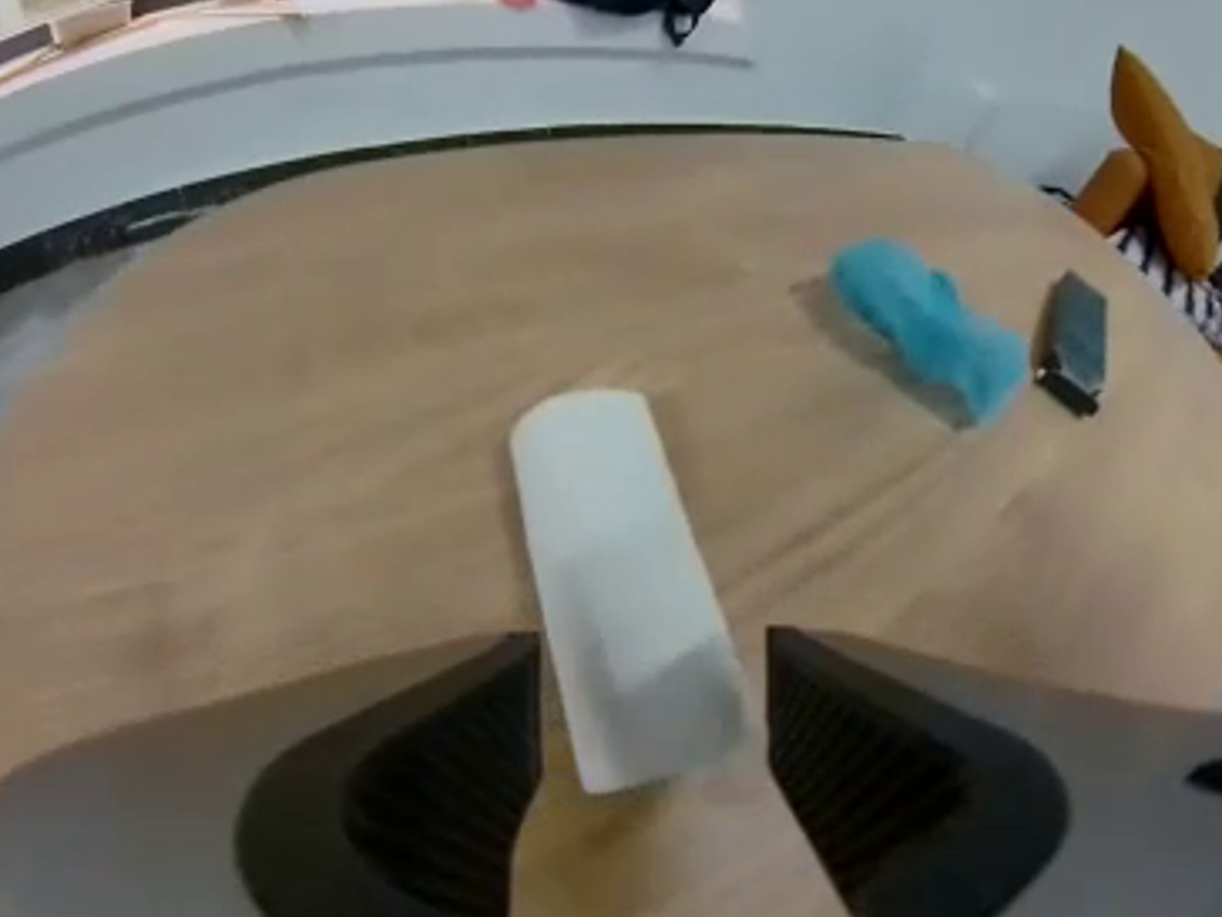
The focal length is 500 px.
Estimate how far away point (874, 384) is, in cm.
22.5
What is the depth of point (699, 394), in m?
0.199
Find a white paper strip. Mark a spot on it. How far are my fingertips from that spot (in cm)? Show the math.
Where the fingertips would meet: at (693, 620), depth ≈ 11.0 cm
White paper strip: at (599, 529), depth ≈ 13.0 cm
Forward = object depth − fingertip depth = 13.0 − 11.0 = 2.0 cm
Right of the fingertips ≈ -2.4 cm
Down from the fingertips ≈ -1.6 cm
Distance = √(forward² + right² + down²) = √(2.0² + (-2.4)² + (-1.6)²) = 3.5 cm
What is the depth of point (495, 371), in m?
0.187
